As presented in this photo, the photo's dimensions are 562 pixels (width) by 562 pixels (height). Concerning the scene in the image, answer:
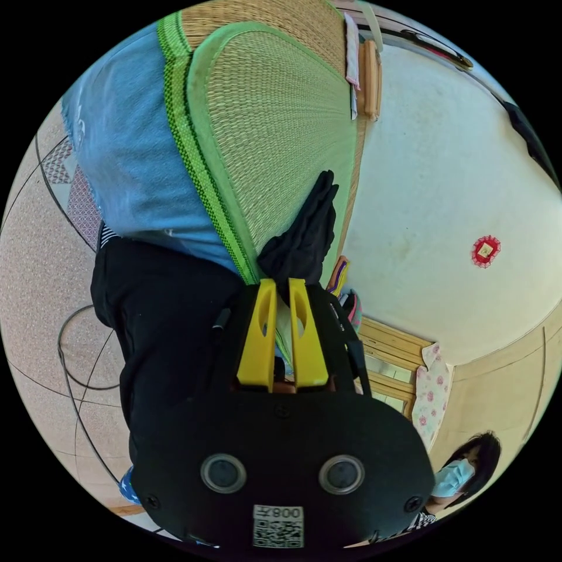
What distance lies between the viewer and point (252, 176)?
0.575ft

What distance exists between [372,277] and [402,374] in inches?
76.18

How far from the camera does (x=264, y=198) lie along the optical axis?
0.218 meters

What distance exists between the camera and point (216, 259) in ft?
0.767

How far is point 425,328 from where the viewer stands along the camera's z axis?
7.312 ft

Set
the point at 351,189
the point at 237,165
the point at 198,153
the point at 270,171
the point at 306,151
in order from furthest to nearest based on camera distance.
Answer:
the point at 351,189, the point at 306,151, the point at 270,171, the point at 237,165, the point at 198,153

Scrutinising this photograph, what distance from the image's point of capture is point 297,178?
0.973 ft

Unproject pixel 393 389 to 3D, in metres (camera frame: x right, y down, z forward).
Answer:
(1.889, 1.777, 2.081)

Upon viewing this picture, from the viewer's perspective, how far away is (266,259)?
0.816 feet

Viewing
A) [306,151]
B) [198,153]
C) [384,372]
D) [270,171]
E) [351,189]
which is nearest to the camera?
[198,153]

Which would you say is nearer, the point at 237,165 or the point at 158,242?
the point at 237,165

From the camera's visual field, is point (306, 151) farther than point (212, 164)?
Yes

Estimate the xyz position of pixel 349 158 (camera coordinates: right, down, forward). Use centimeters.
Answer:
(35.8, -68.0, 69.3)

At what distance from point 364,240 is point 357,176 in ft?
2.539

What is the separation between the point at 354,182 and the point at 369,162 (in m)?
0.291

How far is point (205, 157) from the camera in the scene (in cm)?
11.3

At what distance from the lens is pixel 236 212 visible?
176 mm

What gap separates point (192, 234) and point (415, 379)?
3.551 metres

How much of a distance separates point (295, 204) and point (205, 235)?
22.6 cm

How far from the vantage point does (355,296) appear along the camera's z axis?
2459 mm

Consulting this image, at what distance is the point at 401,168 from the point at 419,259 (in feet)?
3.368

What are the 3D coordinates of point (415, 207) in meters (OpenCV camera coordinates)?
(1.204, -0.703, 1.107)

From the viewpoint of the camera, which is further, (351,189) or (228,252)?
(351,189)
